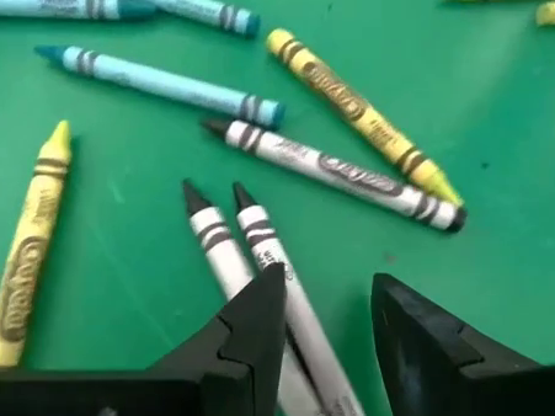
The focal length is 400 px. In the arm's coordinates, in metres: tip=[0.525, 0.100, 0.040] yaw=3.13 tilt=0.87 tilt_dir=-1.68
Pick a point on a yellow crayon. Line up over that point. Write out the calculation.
Yellow crayon: at (26, 252)
Where the gripper would land: (318, 303)
Offset right in the picture ≈ -0.084 m
Offset up in the picture ≈ 0.010 m
Picture right, in the arm's axes = (cos(yaw), sin(yaw)) = (cos(3.13), sin(3.13)) = (-1.000, 0.012)
Picture up, in the arm's axes = (-sin(yaw), cos(yaw)) = (-0.012, -1.000)
Move = offset right * picture right + offset up * picture up = -0.084 * (-1.000, 0.012) + 0.010 * (-0.012, -1.000) = (0.084, -0.011) m
Goal = tip + move = (0.525, 0.100) + (0.084, -0.011) = (0.609, 0.089) m
Distance to move = sqrt(0.084^2 + (-0.011)^2) = 0.085 m
Lined up before the move (within 0.02 m)? 0.085 >= 0.02, so no
